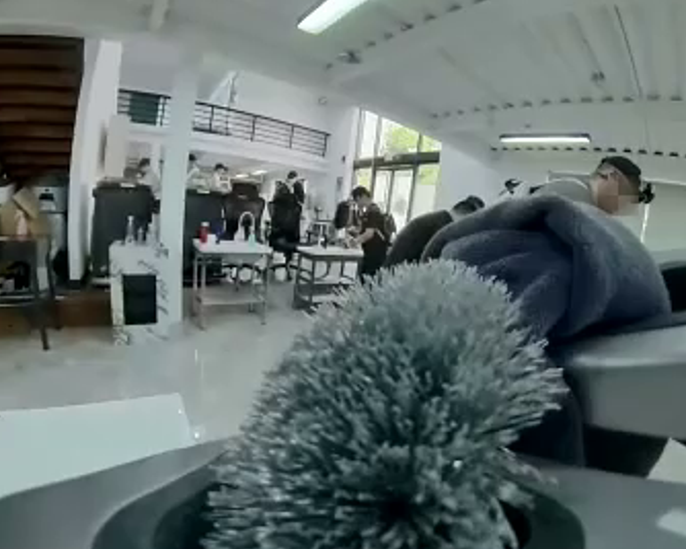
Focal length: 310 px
Distance of point 530,169 from the lens? Use m. Roughly is fine. Answer in JSON.

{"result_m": 4.9}

Distance of point 202,225 from the lens? Use m. Roughly is fine. Answer in JSON.

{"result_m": 3.0}

Distance of point 274,31 from the lens? Use m. Roughly is fine. Answer in JSON.

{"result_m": 2.5}

Distance of point 555,134 from the lens? Use m. Roughly is fine. Answer in JSON.

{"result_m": 3.2}

Distance of point 337,13 from the lens? Use m. Roughly is fine. Answer in JSON.

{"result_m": 1.7}

